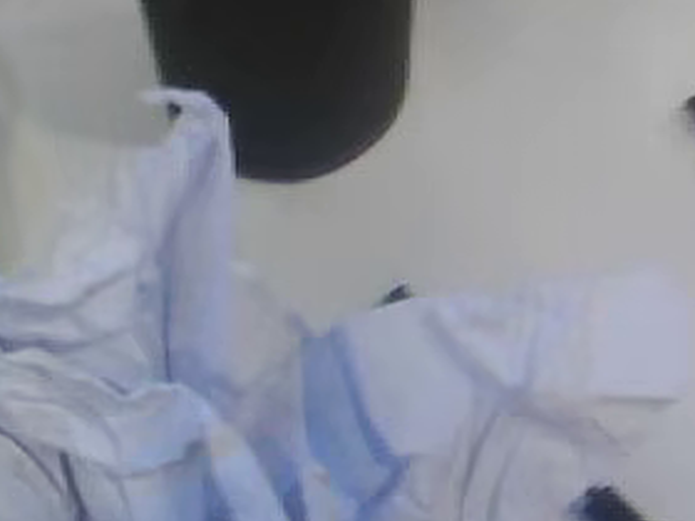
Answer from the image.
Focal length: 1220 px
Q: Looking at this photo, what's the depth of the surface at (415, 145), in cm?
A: 38.7 centimeters
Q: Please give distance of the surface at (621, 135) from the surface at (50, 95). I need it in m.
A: 0.182 meters
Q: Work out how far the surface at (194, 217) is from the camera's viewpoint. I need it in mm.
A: 148 millimeters
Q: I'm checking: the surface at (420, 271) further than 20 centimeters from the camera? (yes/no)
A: yes
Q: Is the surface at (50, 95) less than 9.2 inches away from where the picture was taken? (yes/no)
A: no
